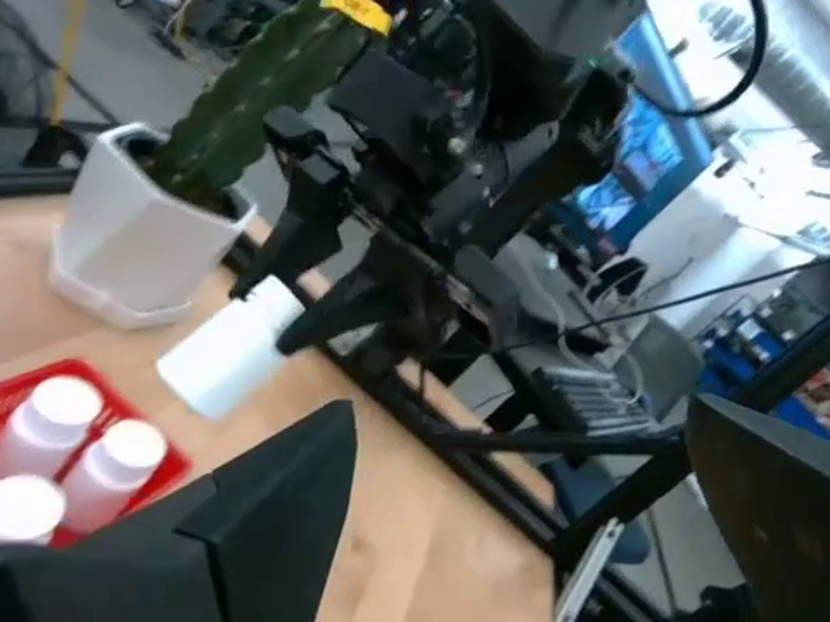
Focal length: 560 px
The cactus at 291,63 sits 44.3cm from the camera.
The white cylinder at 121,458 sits 33.6cm from the camera.
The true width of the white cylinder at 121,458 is 3.8cm.
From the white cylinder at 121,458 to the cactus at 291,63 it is 31.5cm.
